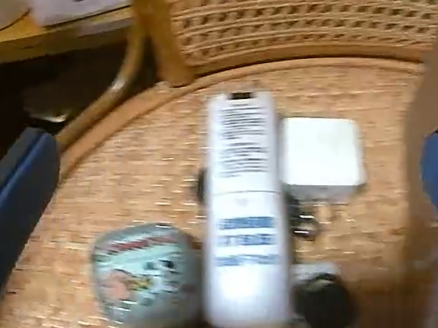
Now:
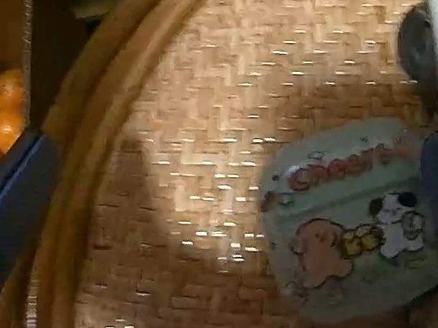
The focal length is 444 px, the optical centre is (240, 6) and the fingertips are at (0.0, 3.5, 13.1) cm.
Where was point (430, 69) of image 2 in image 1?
[205, 200]
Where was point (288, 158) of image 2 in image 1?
[106, 238]
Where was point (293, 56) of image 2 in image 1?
[132, 192]
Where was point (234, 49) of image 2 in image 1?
[99, 187]
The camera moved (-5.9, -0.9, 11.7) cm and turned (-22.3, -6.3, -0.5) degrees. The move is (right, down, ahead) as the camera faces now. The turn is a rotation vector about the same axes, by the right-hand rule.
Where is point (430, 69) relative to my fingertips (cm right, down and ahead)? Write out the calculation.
In image 1: (205, 200)
Lens distortion: too large to triangulate
Depth by eye ≈ 14.8 cm
Right of the camera ≈ 6.8 cm
Down from the camera ≈ 2.3 cm
Offset = (right, down, depth) - fingertips = (6.8, 2.3, 14.8) - (0.0, 3.5, 13.1) = (6.8, -1.2, 1.7) cm
Would the fingertips close on that exact spot? no
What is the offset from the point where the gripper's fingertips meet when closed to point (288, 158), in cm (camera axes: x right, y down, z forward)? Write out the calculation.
In image 1: (106, 238)
Lens distortion: too large to triangulate
Depth by eye ≈ 12.0 cm
Right of the camera ≈ 1.4 cm
Down from the camera ≈ 4.3 cm
Offset = (right, down, depth) - fingertips = (1.4, 4.3, 12.0) - (0.0, 3.5, 13.1) = (1.4, 0.8, -1.1) cm
Would the fingertips close on that exact spot? yes
